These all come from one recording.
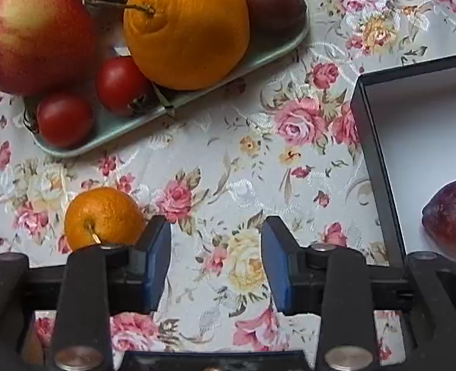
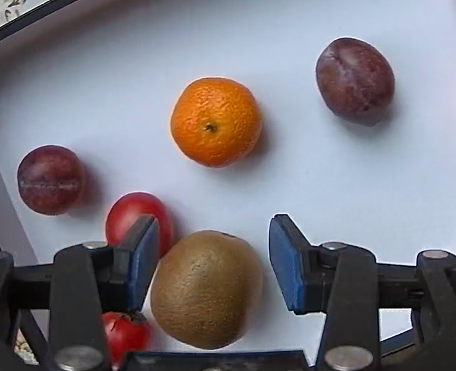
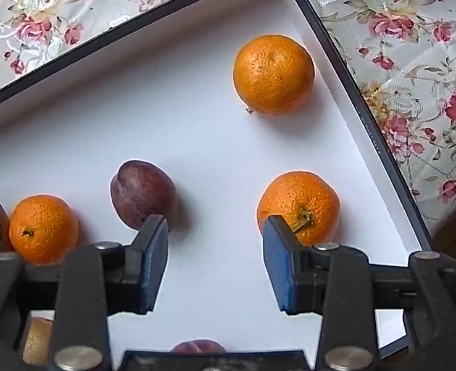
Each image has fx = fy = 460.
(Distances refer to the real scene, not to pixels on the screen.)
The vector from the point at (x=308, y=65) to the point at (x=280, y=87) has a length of 0.020m.
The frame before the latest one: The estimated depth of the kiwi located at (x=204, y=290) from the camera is 0.201m.
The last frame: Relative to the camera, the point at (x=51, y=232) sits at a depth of 0.239m.
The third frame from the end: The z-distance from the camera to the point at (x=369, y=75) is 0.209m.
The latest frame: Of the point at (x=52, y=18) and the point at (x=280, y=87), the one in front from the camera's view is the point at (x=280, y=87).
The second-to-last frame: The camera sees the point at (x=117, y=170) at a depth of 0.236m.
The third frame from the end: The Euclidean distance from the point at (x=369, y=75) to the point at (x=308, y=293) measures 0.144m.
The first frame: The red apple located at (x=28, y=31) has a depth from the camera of 0.213m.
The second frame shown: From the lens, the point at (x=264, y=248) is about 0.239m away.
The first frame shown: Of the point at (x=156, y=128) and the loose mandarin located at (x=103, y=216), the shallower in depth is the loose mandarin located at (x=103, y=216).
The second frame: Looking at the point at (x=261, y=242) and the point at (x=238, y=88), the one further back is the point at (x=261, y=242).
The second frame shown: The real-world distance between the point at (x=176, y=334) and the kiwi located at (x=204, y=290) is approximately 0.030m.
